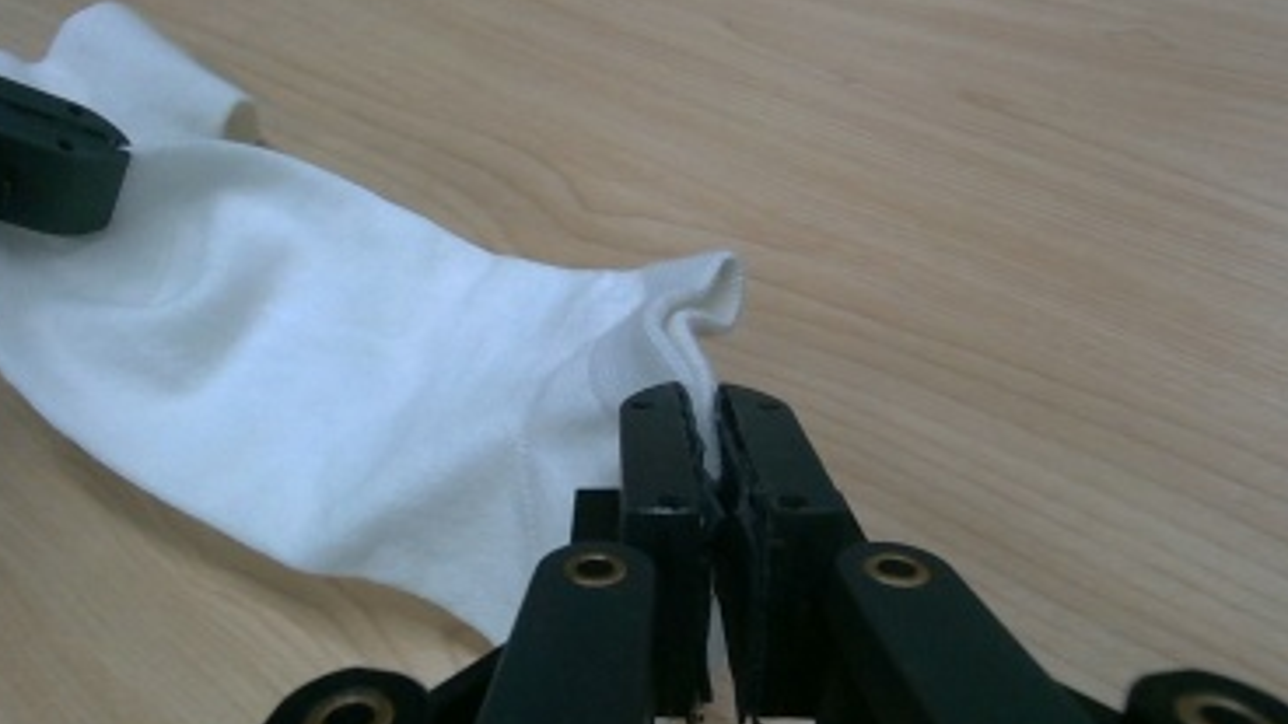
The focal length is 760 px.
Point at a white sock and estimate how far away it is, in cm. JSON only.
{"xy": [295, 382], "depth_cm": 16.3}
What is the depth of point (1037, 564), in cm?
14.9
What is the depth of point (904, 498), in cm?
16.0
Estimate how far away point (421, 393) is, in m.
0.152
